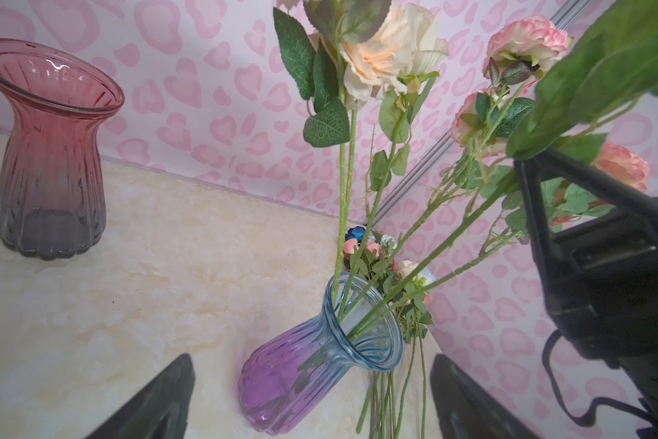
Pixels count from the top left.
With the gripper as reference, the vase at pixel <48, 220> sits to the left.
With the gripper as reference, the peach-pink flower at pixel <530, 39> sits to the right.
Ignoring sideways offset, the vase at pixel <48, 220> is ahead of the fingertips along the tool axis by 20.9 centimeters.
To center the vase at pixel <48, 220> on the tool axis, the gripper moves 30.4 centimeters left and 4.1 centimeters down.
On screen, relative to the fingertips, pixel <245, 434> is lower.
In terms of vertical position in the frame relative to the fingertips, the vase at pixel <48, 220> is further up.
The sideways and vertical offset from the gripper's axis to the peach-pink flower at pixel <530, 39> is 22.9 centimeters right and 13.0 centimeters up.
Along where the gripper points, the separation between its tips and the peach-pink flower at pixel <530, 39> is 24.4 centimeters.
